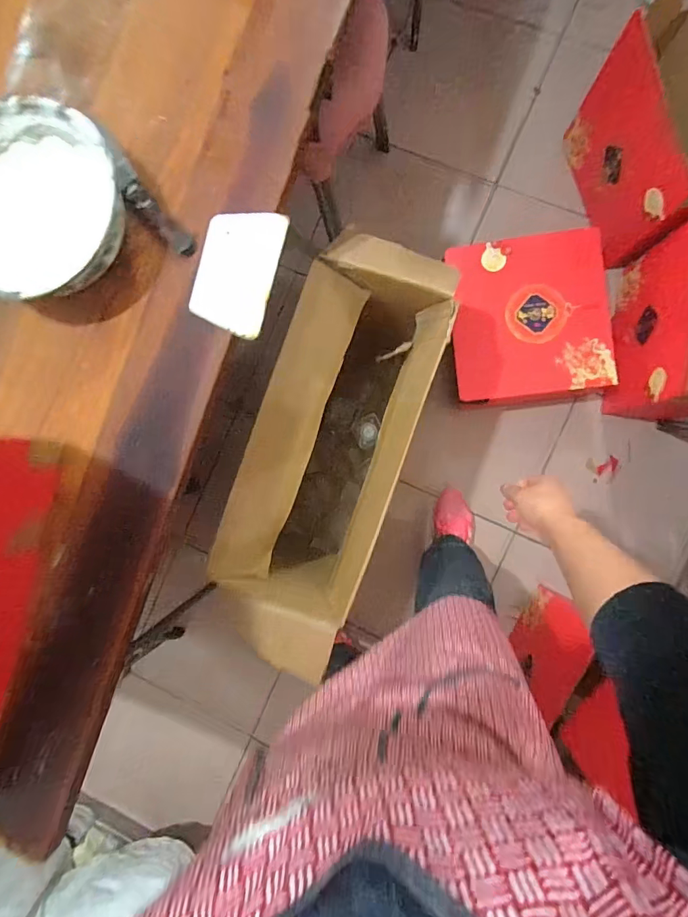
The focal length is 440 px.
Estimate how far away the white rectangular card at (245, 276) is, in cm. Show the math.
Endpoints: (266, 212), (233, 335)
True size ≈ 15.9 cm
Apparent size = sqrt((266 - 233)^2 + (335 - 212)^2) = 127 px
Distance from the camera = focal length * true size / apparent size = 440 * 15.9 / 127 = 55.1 cm
